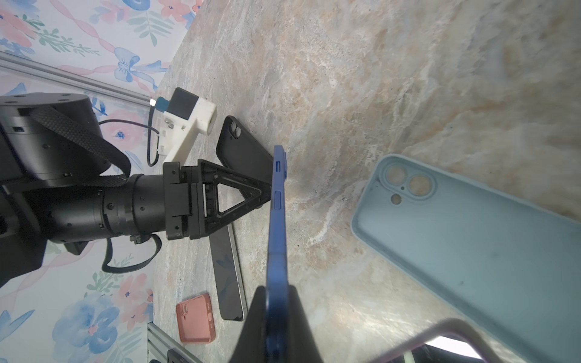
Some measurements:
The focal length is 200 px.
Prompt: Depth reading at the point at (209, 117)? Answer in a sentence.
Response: I'd say 8.9 inches.

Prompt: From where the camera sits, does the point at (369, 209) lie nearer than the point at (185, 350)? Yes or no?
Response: Yes

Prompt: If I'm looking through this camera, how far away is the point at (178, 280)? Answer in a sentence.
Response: Its depth is about 19.2 inches.

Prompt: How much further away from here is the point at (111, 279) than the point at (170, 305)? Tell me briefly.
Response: Something like 3.7 inches.

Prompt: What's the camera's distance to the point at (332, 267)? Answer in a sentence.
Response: I'd estimate 8.1 inches.

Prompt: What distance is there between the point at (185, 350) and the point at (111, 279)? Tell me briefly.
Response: Around 13.7 inches.

